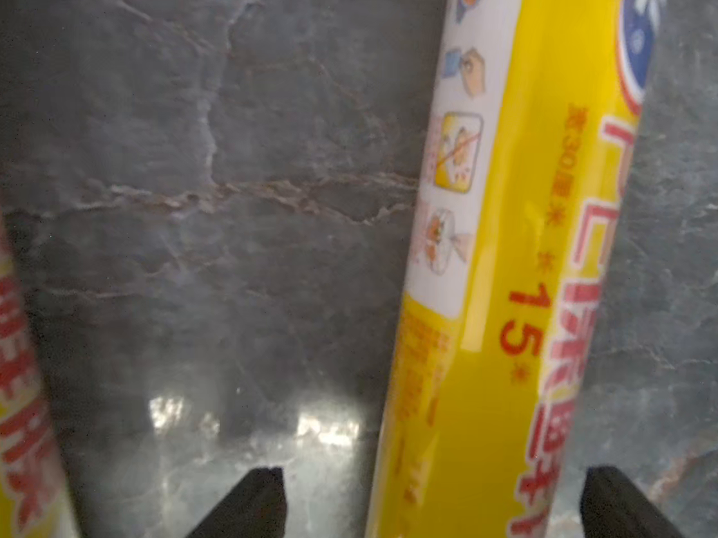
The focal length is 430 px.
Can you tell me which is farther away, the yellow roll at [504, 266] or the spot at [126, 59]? the spot at [126, 59]
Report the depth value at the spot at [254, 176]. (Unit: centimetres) 10.2 centimetres
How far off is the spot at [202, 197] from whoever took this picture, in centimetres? 10.3 centimetres
